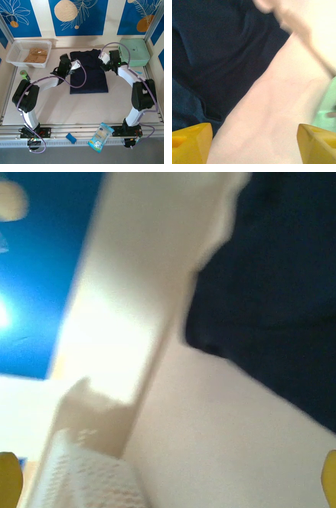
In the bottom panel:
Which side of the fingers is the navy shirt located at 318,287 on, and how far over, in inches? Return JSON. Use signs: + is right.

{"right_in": 4.3}

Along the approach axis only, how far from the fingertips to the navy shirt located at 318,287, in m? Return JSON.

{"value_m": 0.148}

